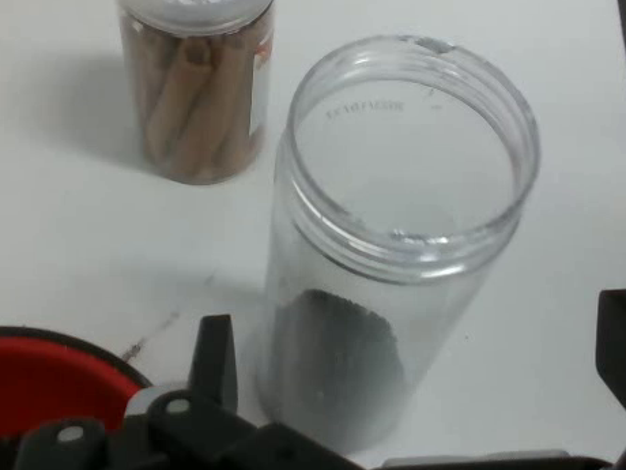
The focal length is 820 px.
At what distance from the camera does the brown jar @ x=193, y=42 appear in millimeters? A rough figure will do. Tell me briefly.
Depth: 308 millimetres.
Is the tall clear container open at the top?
Yes, it's open.
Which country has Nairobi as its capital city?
Kenya
Work out how far the spot at pixel x=15, y=360 is from the camera's viewpoint. [millimeters] A rough figure will do. Answer in a sentence.
It's roughly 287 millimetres from the lens.
Which of these is closer to the viewer: the spot at pixel x=436, y=286 or the spot at pixel x=244, y=254? Tell me briefly.
The spot at pixel x=436, y=286, by the look of it.
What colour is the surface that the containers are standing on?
The surface is white.
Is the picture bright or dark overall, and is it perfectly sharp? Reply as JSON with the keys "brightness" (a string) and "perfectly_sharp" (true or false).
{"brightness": "bright", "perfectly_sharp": false}
